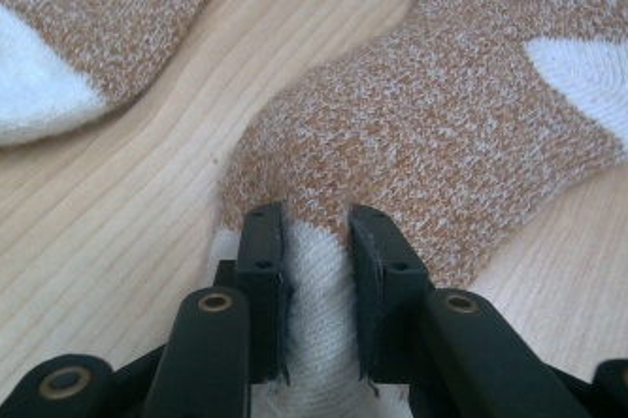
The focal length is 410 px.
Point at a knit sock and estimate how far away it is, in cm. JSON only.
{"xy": [510, 95], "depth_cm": 13.6}
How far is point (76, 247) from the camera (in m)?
0.12
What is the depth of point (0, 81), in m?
0.13
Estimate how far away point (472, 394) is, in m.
0.05
